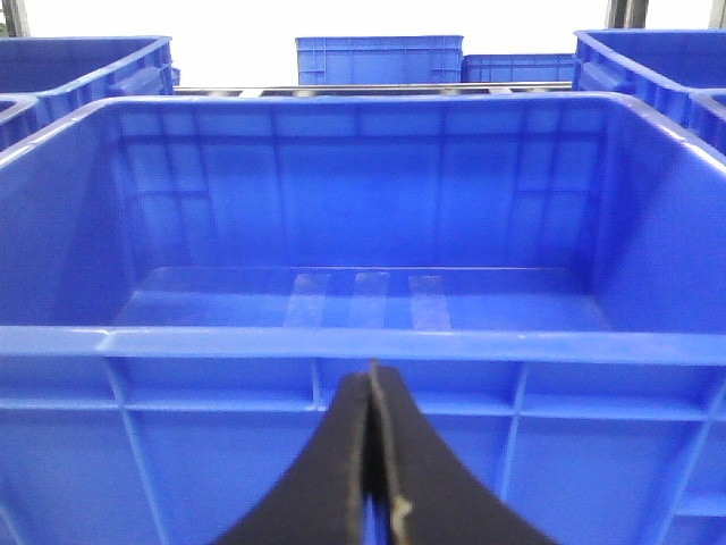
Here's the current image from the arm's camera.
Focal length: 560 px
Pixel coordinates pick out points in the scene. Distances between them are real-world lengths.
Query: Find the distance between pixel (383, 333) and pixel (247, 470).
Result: 8.5 centimeters.
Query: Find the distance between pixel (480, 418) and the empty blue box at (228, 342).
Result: 9.2 centimeters.
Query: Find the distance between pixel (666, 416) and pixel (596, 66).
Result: 54.6 centimeters.
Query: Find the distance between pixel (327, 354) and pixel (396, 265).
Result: 34.5 centimeters.
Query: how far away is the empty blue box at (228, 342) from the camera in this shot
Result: 18.5 centimeters.
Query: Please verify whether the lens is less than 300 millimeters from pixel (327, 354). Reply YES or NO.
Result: YES.
